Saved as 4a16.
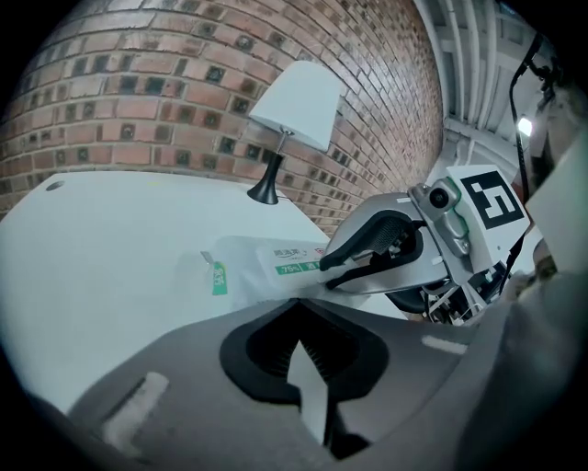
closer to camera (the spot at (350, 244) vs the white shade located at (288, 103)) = spot at (350, 244)
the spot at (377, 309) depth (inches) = 8.3
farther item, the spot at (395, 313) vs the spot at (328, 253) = spot at (395, 313)
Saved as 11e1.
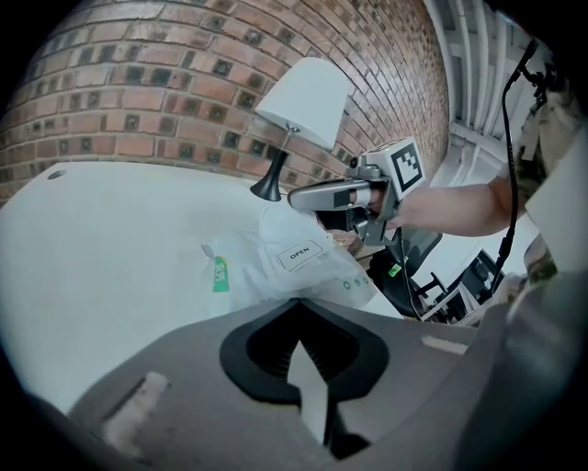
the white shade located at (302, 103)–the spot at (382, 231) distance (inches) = 10.9
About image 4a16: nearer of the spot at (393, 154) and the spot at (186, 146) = spot at (186, 146)
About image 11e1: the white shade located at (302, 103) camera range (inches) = 8.3
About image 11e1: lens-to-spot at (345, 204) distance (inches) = 7.0
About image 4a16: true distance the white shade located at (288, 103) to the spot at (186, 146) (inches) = 11.5
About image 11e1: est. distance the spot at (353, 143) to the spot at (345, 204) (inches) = 22.3
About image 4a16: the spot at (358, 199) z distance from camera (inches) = 36.0
